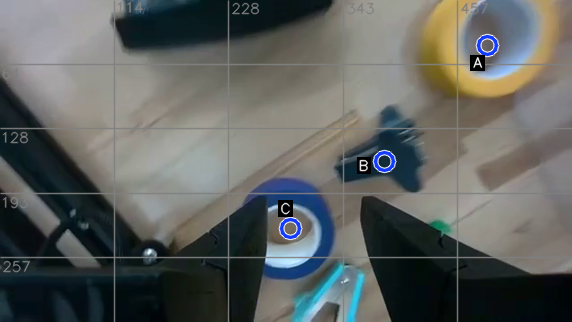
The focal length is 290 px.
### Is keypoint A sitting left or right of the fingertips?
right

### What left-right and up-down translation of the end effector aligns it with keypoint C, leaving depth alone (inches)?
left 0, down 2

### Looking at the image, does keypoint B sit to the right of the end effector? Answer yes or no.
Yes.

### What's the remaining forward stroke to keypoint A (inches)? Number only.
4

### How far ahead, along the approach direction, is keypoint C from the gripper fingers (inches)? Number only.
3

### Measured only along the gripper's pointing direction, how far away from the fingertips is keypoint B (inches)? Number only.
2

